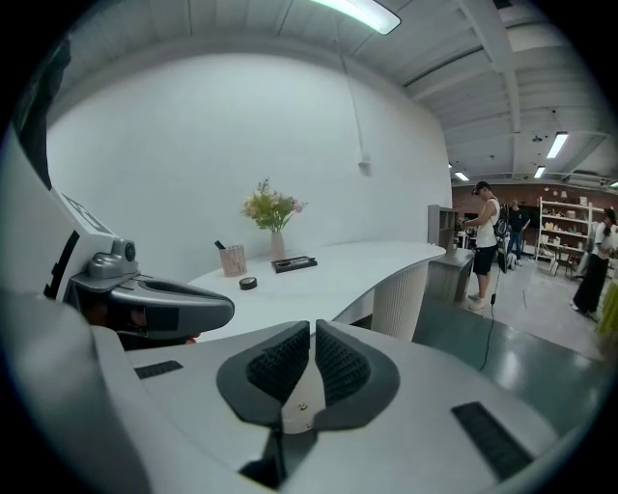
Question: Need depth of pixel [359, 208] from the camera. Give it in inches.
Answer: Its depth is about 39.3 in.

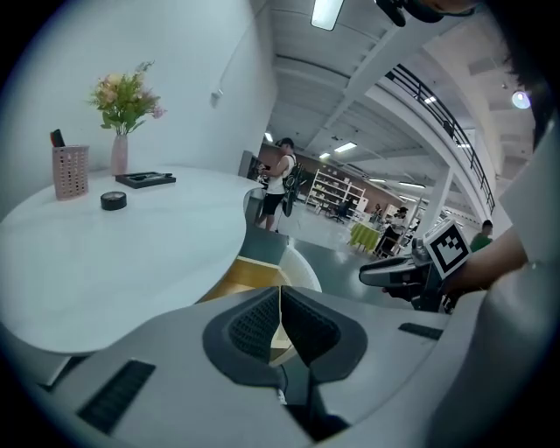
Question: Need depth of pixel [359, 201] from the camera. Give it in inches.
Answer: Its depth is about 176.6 in.

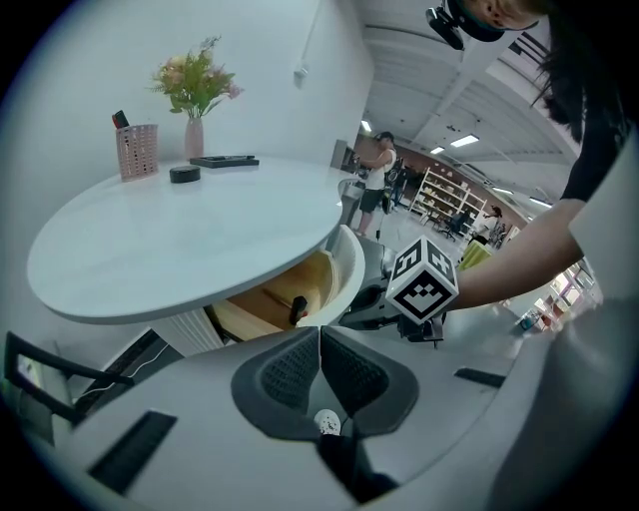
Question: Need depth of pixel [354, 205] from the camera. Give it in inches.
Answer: Its depth is about 80.6 in.

